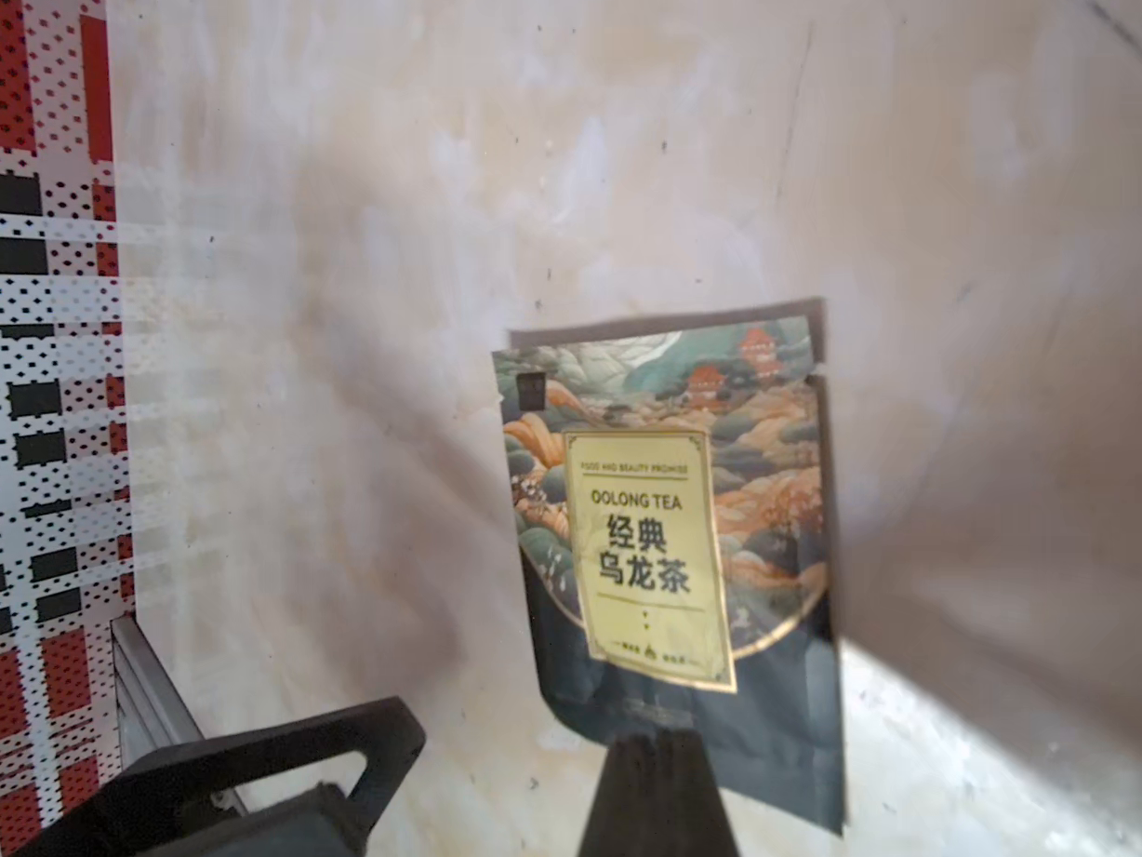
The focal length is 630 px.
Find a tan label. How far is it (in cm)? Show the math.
Position in the image: (640, 473)
Edge pixels: (632, 430), (661, 678)
Apparent size = √((661 − 632)² + (678 − 430)²) = 250 px
Actual size ≈ 5.2 cm
Depth = focal length × actual size ÷ apparent size = 630 × 5.2 ÷ 250 = 13.1 cm
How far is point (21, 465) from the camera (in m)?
0.370
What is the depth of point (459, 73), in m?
0.153
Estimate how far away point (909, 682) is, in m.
0.106
